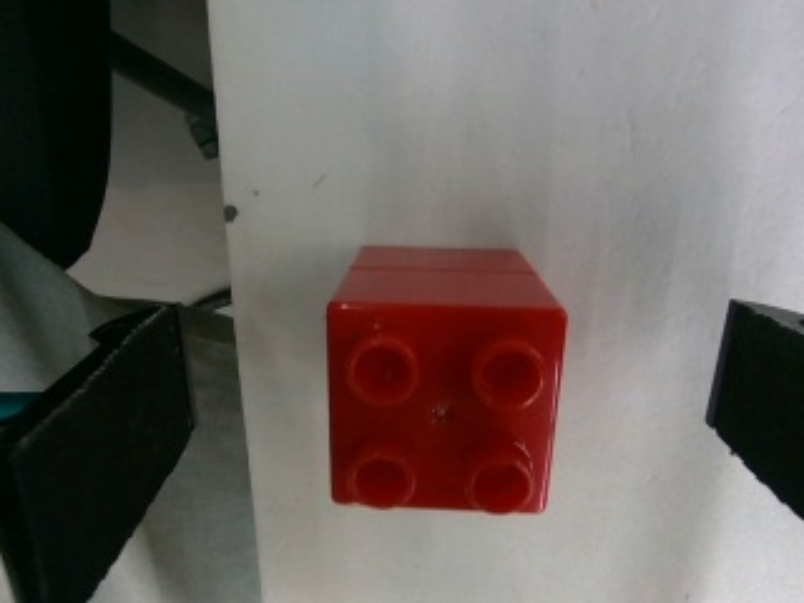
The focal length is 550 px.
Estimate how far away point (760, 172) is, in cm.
10.1
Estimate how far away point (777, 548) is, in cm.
12.1
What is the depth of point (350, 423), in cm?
7.4
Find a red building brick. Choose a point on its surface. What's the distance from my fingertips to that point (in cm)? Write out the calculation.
Where the fingertips would meet: at (434, 333), depth ≈ 11.2 cm
Red building brick: at (443, 380), depth ≈ 7.2 cm
Forward = object depth - fingertip depth = 7.2 - 11.2 = -4.0 cm
Right of the fingertips ≈ -0.2 cm
Down from the fingertips ≈ 0.4 cm
Total distance = √(forward² + right² + down²) = √((-4.0)² + (-0.2)² + 0.4²) = 4.0 cm
